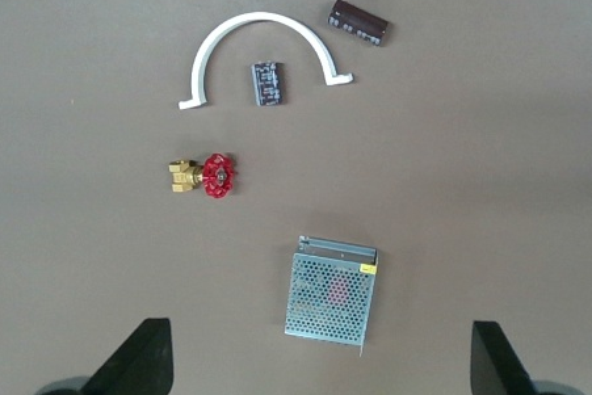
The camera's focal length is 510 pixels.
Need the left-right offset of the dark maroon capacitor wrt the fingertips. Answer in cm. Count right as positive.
0.3
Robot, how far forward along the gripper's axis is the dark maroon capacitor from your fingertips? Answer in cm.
40.0
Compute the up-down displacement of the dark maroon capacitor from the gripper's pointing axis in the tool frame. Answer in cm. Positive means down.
-17.6
